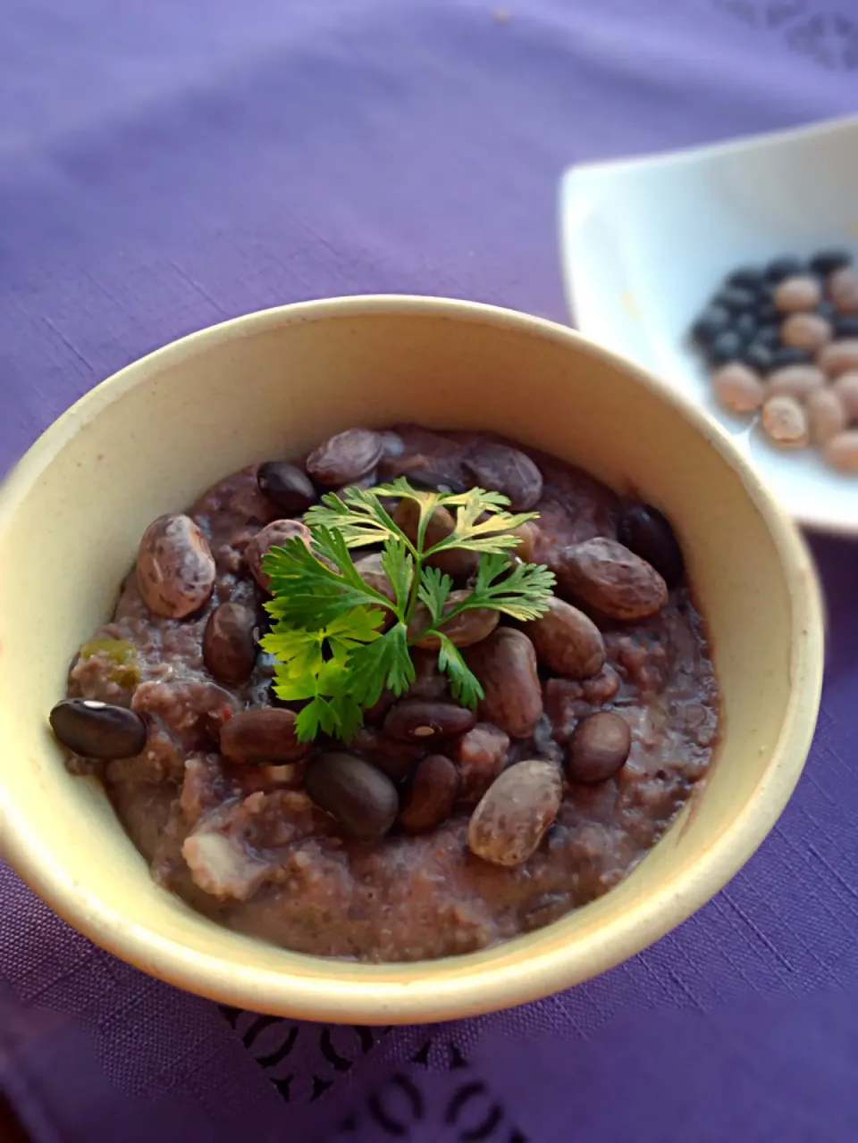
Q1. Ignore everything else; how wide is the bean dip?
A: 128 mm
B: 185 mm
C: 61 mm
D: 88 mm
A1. D

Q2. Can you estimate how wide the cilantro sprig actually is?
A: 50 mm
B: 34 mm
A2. B

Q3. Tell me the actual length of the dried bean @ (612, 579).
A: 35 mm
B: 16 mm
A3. B

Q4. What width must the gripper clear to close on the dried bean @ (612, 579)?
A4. 9 mm

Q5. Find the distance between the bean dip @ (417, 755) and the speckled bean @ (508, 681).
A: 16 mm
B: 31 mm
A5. A

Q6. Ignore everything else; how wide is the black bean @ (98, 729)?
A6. 7 mm

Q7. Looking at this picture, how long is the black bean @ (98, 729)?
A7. 13 mm

